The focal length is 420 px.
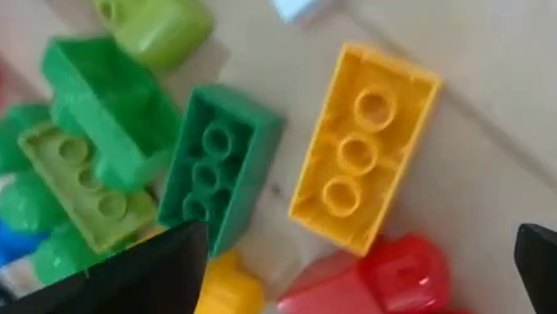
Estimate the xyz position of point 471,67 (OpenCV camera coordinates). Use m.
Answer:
(0.064, -0.030, 0.134)

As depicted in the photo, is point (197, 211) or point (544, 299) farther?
point (197, 211)

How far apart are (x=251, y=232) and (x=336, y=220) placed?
5.9 cm

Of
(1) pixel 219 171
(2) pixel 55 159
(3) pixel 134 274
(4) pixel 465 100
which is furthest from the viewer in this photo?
(2) pixel 55 159

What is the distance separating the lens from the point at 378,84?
0.134 m

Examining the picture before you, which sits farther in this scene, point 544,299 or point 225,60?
point 225,60

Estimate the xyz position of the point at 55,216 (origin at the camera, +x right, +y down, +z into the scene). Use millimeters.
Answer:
(-105, 28, 211)

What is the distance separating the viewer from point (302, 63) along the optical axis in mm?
163

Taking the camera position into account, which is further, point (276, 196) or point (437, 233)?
point (276, 196)

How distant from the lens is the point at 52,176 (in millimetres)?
205

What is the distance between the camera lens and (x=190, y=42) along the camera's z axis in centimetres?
17.9

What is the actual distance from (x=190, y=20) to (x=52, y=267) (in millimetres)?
131

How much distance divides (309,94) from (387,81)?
0.039 meters

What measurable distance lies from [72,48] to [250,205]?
9.6 cm

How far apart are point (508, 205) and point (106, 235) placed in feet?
0.564

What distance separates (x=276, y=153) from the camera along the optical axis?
17.7 centimetres

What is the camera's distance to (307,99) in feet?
0.542

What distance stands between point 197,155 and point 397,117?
81mm

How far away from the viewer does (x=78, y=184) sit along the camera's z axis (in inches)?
8.07

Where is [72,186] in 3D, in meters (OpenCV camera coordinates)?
(-0.095, 0.014, 0.206)

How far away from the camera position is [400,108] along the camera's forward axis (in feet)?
0.432

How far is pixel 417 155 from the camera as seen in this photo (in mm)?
149

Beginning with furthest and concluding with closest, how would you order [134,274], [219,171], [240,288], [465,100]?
[240,288] → [219,171] → [465,100] → [134,274]
